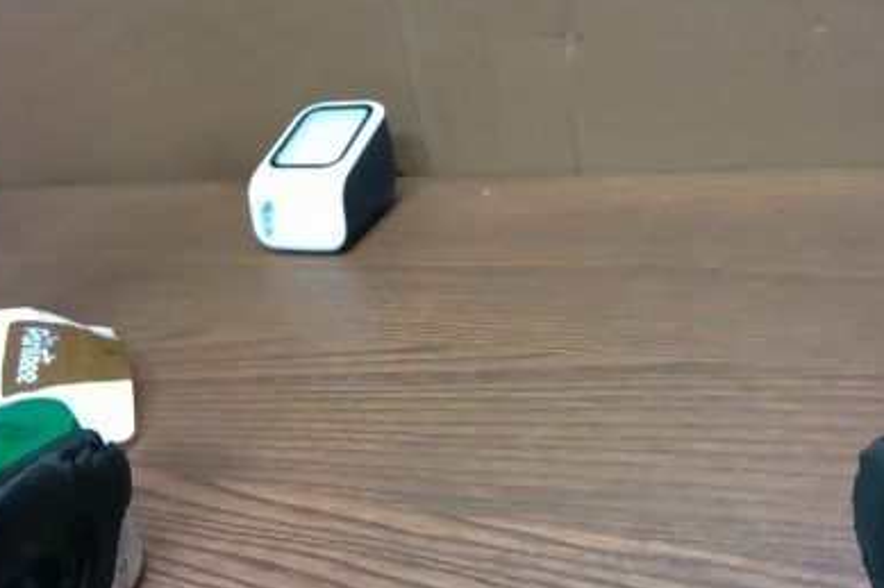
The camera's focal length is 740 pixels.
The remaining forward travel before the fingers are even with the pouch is 25.9 cm.
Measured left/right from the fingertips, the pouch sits 27.0 cm to the left.
